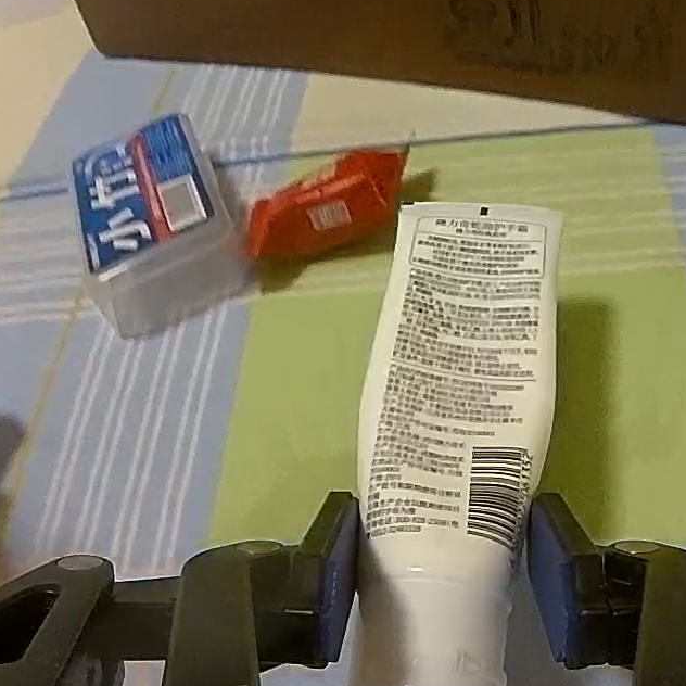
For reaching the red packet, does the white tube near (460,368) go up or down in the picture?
Up.
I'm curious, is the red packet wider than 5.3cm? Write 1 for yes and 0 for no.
0
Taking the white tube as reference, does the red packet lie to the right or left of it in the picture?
Left.
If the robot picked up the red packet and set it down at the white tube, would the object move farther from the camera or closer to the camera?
Closer.
